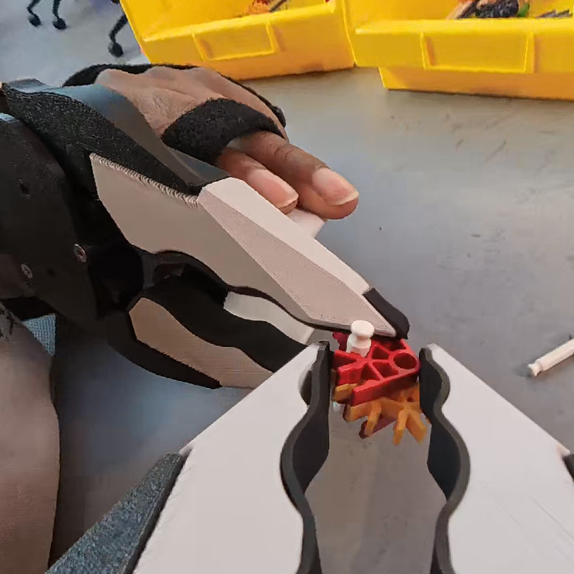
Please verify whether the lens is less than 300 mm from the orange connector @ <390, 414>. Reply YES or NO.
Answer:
YES
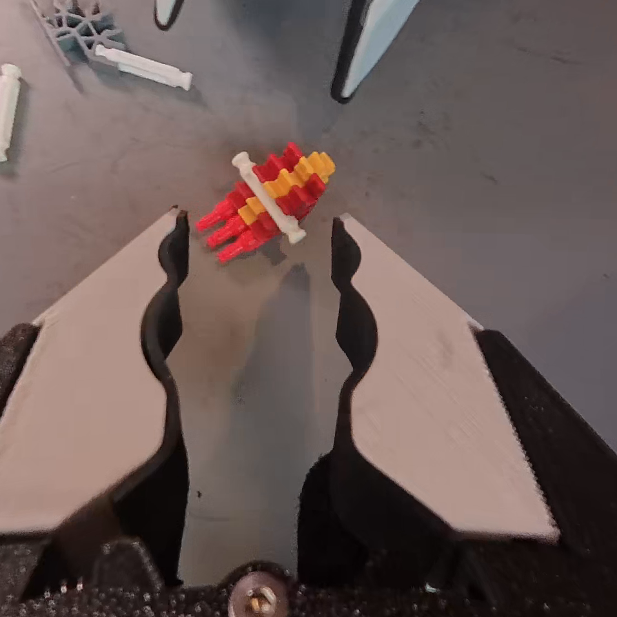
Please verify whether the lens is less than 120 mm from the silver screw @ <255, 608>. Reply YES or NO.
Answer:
YES
